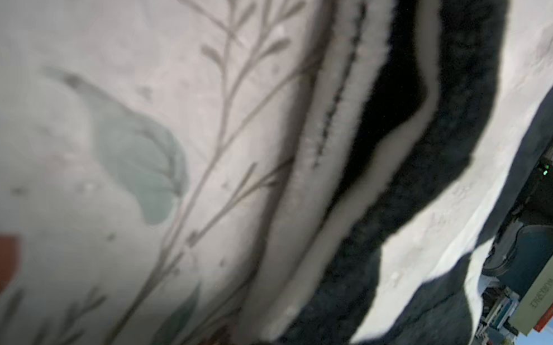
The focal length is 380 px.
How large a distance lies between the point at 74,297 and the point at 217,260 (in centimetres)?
3.2

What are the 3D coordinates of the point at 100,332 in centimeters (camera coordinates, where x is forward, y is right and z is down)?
(6.7, -3.2, 2.7)

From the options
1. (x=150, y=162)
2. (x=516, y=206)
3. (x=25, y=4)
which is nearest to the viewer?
(x=25, y=4)

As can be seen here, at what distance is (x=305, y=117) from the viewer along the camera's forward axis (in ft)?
0.275

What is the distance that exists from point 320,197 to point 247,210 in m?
0.017

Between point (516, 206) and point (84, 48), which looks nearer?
point (84, 48)

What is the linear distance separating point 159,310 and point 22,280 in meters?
0.031

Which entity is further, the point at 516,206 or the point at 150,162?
the point at 516,206

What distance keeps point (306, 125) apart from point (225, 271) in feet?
0.121

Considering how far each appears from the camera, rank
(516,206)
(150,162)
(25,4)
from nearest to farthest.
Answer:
(25,4)
(150,162)
(516,206)

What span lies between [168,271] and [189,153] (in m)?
0.025

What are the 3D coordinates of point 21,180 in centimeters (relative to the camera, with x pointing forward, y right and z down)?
(4.4, -3.2, 0.1)

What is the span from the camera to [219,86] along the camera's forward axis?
6.1 centimetres

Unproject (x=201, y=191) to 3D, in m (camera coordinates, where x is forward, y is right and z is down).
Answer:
(0.070, -0.014, 0.003)

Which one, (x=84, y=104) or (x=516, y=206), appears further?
(x=516, y=206)

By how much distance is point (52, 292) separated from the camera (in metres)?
0.056

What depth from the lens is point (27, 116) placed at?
0.136 feet

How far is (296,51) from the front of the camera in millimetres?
71

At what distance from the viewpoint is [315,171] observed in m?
0.085

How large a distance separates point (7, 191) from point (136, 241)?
0.077ft

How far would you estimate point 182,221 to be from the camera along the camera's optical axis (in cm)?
7.0

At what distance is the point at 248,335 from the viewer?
10.2 centimetres

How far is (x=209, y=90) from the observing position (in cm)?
6.0
